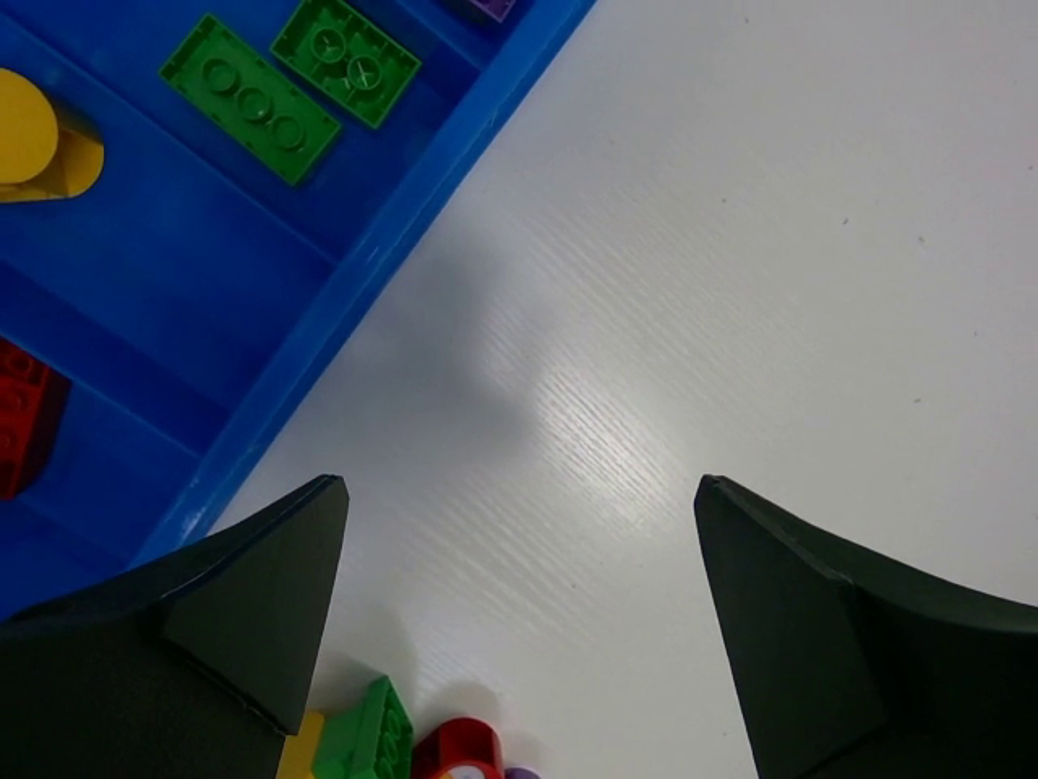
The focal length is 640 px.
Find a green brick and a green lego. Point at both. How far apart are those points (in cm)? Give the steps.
Green brick: pixel (365, 742), depth: about 26.0 cm
Green lego: pixel (214, 68), depth: about 24.6 cm
Offset in the image plane: about 27.5 cm
Depth offset = 26.0 - 24.6 = 1.4 cm
Distance = sqrt(offset in the image plane^2 + depth offset^2) = sqrt(27.5^2 + 1.4^2) = 27.5 cm
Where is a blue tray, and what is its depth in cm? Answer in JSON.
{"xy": [192, 291], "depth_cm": 26.4}
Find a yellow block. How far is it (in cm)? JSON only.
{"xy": [52, 153], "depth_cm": 22.2}
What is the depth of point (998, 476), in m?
0.331
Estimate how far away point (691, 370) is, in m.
0.301
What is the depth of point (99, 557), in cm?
26.7
